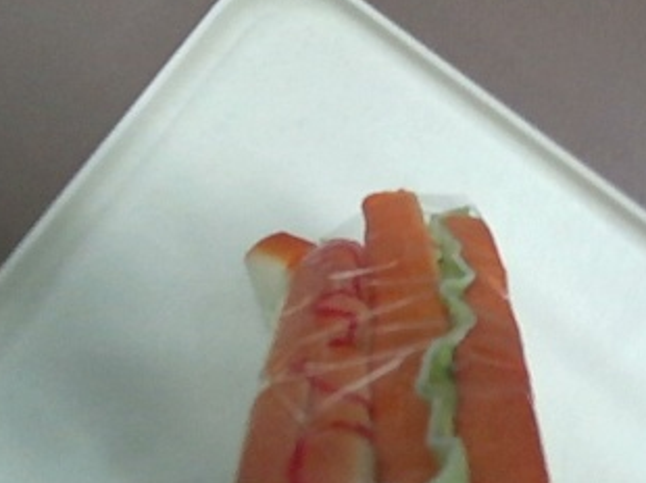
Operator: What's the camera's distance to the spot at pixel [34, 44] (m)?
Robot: approx. 0.314 m
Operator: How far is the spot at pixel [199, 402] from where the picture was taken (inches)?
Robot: approx. 11.7 in
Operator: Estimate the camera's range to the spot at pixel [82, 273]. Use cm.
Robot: approx. 30.6 cm
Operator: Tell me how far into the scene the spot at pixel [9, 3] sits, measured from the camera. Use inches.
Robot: approx. 12.4 in
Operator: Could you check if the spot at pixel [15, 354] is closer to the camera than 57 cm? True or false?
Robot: true
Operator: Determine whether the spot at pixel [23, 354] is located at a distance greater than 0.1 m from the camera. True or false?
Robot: true
